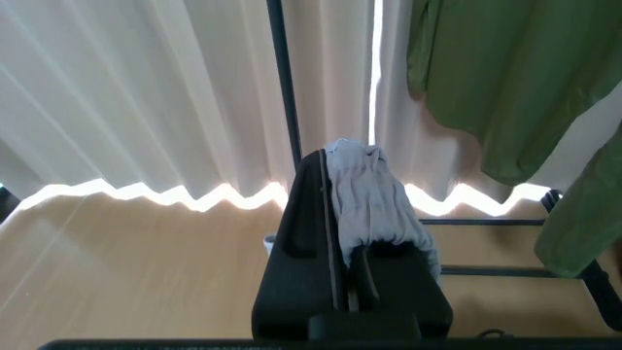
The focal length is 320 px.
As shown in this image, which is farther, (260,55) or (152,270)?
(152,270)

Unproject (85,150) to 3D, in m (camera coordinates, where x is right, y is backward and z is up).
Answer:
(-0.735, -1.053, 0.077)

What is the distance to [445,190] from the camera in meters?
0.975

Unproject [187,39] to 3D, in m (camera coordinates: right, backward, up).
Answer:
(-0.267, -0.715, 0.303)

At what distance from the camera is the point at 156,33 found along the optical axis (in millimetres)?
747

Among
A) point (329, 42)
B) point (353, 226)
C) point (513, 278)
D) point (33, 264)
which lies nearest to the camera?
point (353, 226)

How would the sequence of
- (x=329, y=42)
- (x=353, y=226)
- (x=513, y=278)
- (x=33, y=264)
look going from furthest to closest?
(x=33, y=264), (x=513, y=278), (x=329, y=42), (x=353, y=226)

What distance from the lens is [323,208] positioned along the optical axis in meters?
0.094

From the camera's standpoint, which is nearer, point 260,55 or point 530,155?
point 530,155

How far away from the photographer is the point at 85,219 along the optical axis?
118.8 cm

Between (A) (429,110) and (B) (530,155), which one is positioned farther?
(A) (429,110)

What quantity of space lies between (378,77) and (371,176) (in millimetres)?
688

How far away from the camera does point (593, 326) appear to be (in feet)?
2.507

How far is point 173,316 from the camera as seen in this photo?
90.9 centimetres

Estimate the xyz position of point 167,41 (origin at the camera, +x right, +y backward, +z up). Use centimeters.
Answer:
(-33.0, -76.0, 31.8)

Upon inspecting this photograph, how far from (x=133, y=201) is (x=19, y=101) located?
0.465m

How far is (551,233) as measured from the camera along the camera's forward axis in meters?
0.560

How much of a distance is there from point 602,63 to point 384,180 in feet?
1.543

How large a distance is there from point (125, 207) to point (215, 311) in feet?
1.909

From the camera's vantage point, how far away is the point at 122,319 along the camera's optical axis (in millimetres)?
922

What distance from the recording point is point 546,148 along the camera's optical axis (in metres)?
0.507

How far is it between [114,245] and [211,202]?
0.357m

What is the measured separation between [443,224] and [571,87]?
0.626 meters
